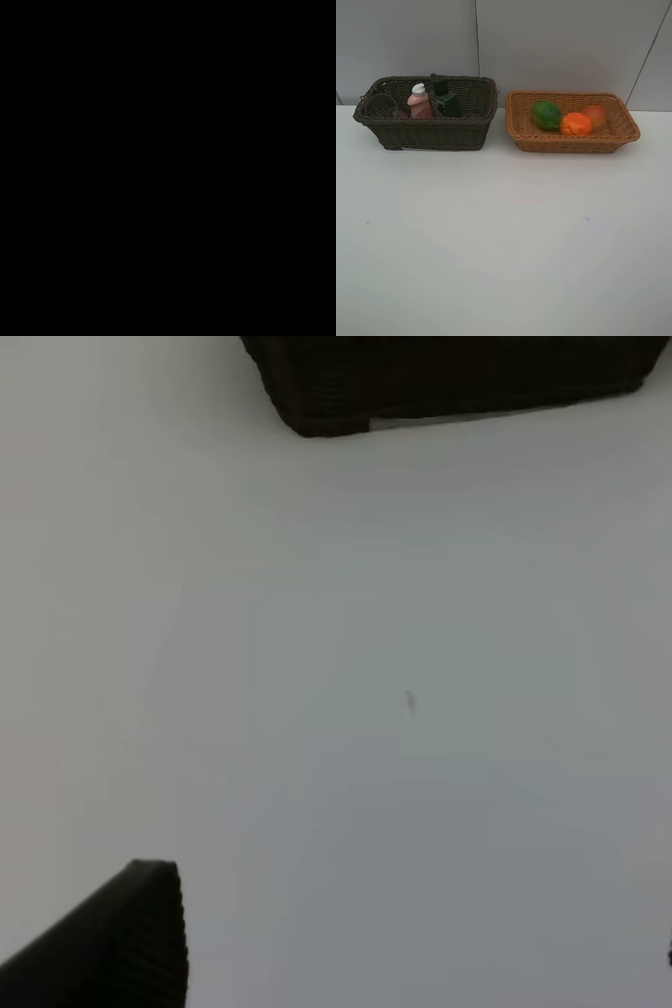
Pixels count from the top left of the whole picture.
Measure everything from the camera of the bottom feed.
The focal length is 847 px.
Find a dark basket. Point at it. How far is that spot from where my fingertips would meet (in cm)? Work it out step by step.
Where the fingertips would meet: at (428, 883), depth ≈ 12.4 cm
Dark basket: at (440, 384), depth ≈ 50.7 cm
Forward = object depth - fingertip depth = 50.7 - 12.4 = 38.3 cm
Right of the fingertips ≈ 1.7 cm
Down from the fingertips ≈ -20.4 cm
Distance = √(forward² + right² + down²) = √(38.3² + 1.7² + (-20.4)²) = 43.4 cm
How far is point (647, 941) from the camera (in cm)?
36.9
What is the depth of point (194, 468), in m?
0.518
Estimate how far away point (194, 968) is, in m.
0.359
